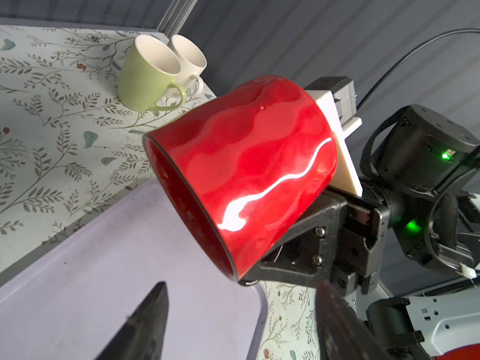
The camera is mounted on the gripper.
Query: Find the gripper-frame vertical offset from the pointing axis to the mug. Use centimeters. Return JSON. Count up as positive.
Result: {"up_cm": 3.3}
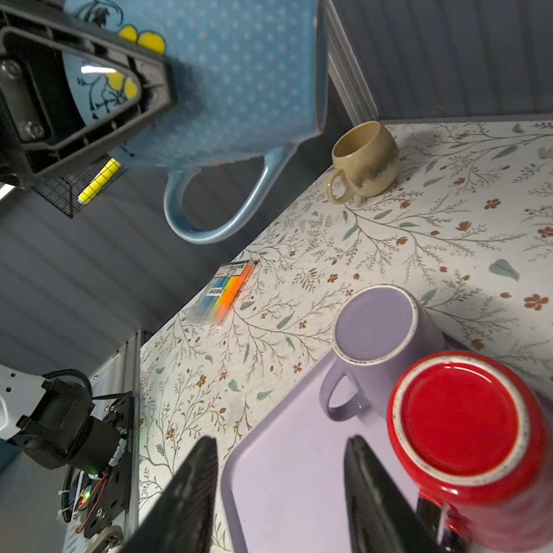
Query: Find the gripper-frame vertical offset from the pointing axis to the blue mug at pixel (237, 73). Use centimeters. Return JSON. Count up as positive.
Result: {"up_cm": 9.8}
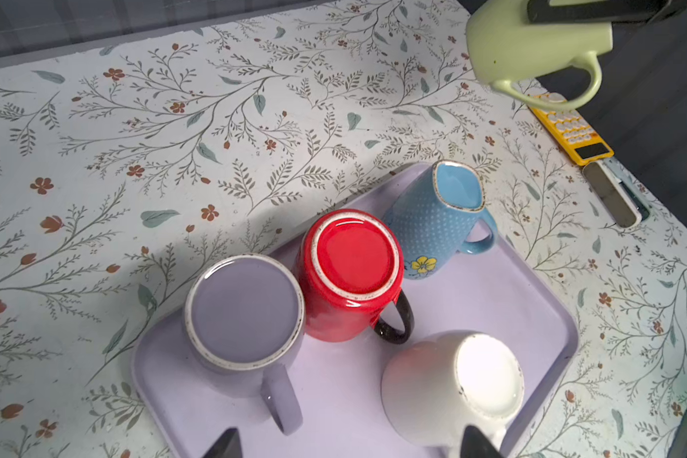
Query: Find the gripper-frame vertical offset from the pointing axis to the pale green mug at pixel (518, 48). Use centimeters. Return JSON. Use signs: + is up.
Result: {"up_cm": 10.6}
